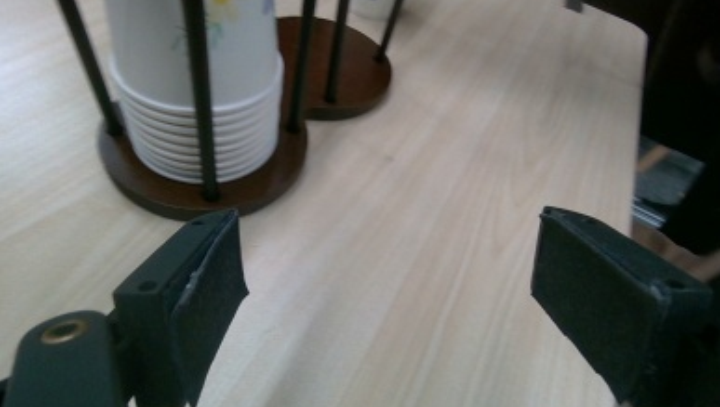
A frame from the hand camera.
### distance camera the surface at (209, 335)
8 cm

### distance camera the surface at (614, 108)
34 cm

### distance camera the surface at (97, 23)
27 cm

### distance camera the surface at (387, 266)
20 cm

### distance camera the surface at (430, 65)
32 cm

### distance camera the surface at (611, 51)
41 cm

